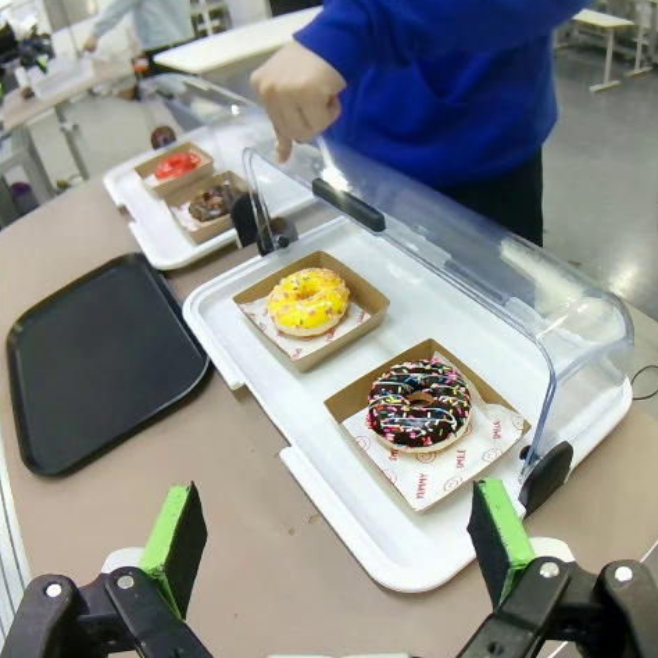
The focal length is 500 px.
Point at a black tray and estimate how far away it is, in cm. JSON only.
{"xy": [104, 356], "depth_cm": 58.1}
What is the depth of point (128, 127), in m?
3.325
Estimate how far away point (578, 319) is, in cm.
31.5
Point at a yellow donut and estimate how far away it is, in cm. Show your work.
Location: (310, 300)
Edge pixels: (273, 320), (345, 284)
Size in the image = sqrt((345 - 273)^2 + (320 - 284)^2) = 80 px
True size ≈ 9.0 cm
Depth = focal length * true size / size in the image = 500 * 9.0 / 80 = 56.2 cm
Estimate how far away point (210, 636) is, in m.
0.346
